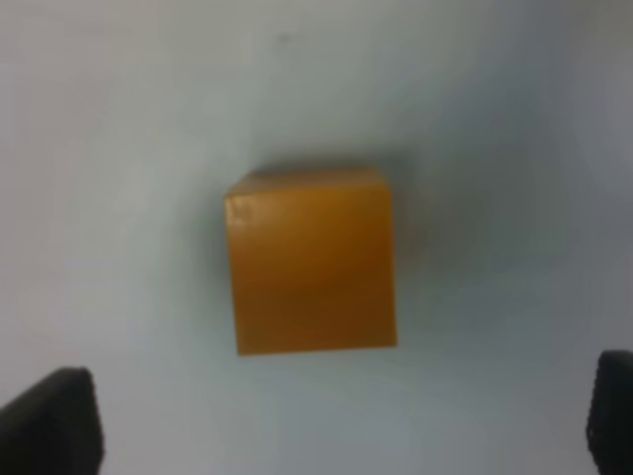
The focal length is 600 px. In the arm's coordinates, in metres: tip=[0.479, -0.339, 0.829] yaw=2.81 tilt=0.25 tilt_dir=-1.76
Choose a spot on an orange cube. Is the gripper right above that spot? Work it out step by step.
Orange cube: at (312, 261)
Where the gripper would land: (329, 346)
Error right in the picture ≈ -0.005 m
Error up in the picture ≈ 0.021 m
Picture right, in the arm's axes = (cos(yaw), sin(yaw)) = (cos(2.81), sin(2.81)) = (-0.946, 0.326)
Picture up, in the arm's axes = (-sin(yaw), cos(yaw)) = (-0.326, -0.946)
Move = error right × picture right + error up × picture up = -0.005 × (-0.946, 0.326) + 0.021 × (-0.326, -0.946) = (-0.002, -0.021) m
Goal = tip + move = (0.479, -0.339) + (-0.002, -0.021) = (0.477, -0.360) m
Distance to move = √((-0.002)² + (-0.021)²) = 0.021 m
Lined up (within 0.02 m)? 0.021 ≥ 0.02, so no
